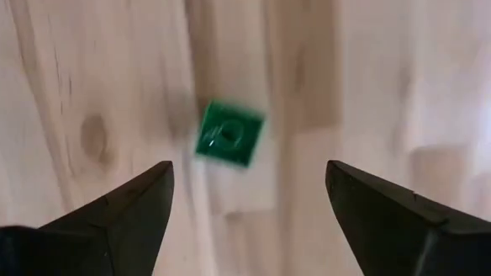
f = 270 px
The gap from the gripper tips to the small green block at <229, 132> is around 4.2 centimetres.
